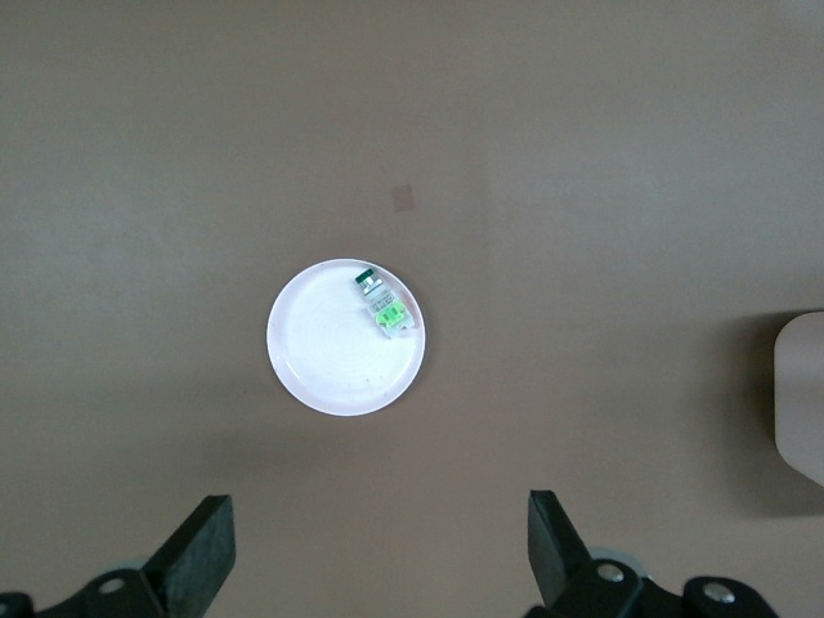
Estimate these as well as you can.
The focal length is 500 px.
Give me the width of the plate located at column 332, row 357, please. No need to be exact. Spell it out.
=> nineteen centimetres
